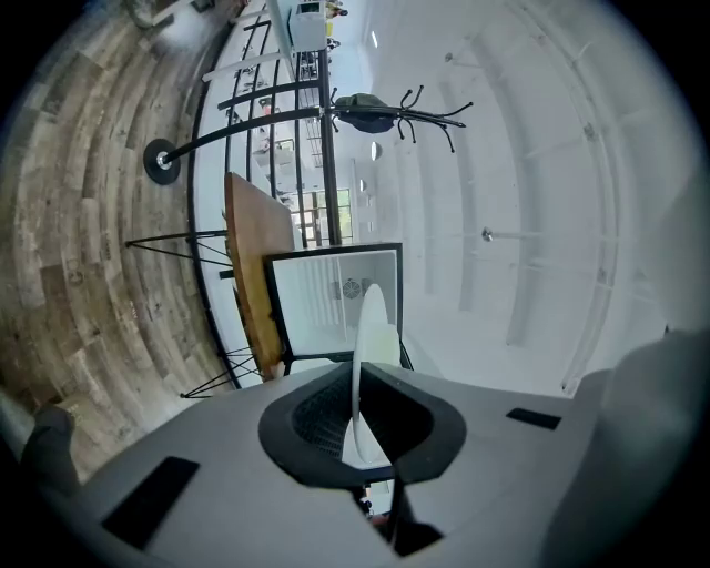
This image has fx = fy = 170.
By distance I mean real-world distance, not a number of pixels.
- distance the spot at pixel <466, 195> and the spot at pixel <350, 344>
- 459 centimeters
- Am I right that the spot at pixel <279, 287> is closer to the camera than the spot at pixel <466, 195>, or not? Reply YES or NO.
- YES
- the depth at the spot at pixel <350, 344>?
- 99 centimeters
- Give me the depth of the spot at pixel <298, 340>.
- 96 centimeters
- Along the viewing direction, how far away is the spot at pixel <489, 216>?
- 299 centimeters
